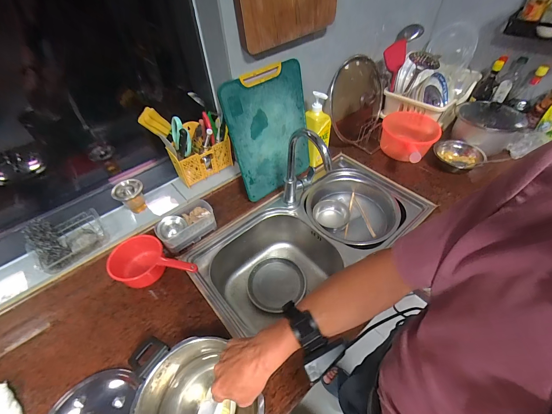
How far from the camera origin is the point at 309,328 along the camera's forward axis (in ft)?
1.25

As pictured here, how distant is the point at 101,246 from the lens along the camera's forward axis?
712mm

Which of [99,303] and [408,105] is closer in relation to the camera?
[99,303]

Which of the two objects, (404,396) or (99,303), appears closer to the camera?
(404,396)

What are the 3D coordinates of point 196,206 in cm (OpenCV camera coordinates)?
(-25.6, -0.2, 83.7)

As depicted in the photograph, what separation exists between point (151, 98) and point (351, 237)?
2.821ft

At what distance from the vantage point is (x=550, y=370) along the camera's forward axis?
0.18 m

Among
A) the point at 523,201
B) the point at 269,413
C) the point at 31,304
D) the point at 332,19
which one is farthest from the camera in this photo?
the point at 332,19

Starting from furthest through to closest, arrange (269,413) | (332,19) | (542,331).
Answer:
(332,19), (269,413), (542,331)

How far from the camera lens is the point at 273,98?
788 millimetres

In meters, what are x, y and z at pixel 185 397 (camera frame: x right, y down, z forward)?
(-0.184, 0.386, 0.527)

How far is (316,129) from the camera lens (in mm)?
916

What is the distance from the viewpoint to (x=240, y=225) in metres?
0.87

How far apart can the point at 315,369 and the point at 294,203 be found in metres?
0.61

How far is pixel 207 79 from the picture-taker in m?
0.80

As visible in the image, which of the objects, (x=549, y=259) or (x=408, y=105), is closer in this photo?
(x=549, y=259)

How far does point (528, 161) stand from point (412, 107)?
0.94 m

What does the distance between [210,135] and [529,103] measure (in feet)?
4.17

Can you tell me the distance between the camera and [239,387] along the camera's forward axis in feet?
1.24

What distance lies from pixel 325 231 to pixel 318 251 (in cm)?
19.6

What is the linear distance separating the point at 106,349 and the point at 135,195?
394 millimetres

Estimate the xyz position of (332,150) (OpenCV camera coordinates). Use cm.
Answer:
(23.7, -23.6, 108.9)

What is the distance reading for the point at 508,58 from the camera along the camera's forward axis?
3.314 feet
